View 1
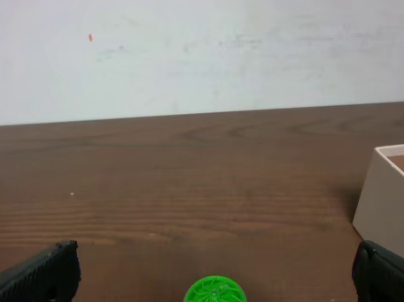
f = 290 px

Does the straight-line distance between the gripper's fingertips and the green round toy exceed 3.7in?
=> Yes
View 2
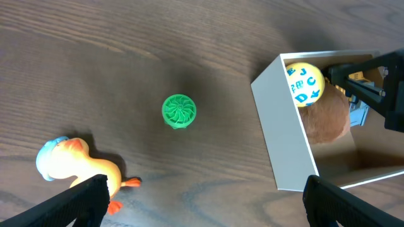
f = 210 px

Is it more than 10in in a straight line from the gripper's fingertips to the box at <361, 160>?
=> Yes
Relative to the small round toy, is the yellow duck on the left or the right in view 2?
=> left
